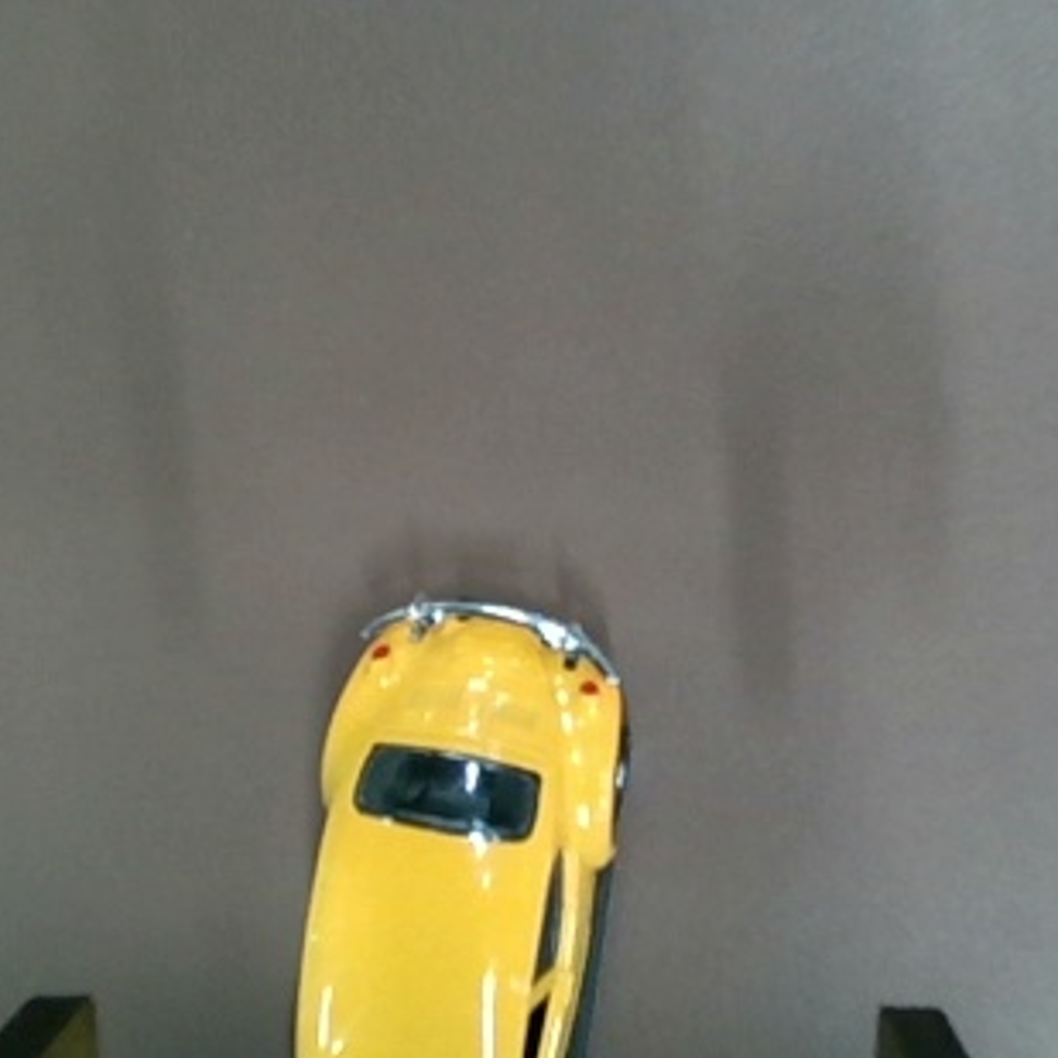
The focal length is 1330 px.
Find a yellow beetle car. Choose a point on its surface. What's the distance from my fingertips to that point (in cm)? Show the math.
Where the fingertips would meet: pixel (499, 1035), depth ≈ 16.4 cm
Yellow beetle car: pixel (477, 734), depth ≈ 18.4 cm
Ahead = object depth − fingertip depth = 18.4 − 16.4 = 2.0 cm
Right of the fingertips ≈ -0.4 cm
Down from the fingertips ≈ -3.5 cm
Straight-line distance = √(ahead² + right² + down²) = √(2.0² + (-0.4)² + (-3.5)²) = 4.1 cm
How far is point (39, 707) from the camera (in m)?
0.228
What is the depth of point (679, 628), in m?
0.212
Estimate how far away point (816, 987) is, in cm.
21.8
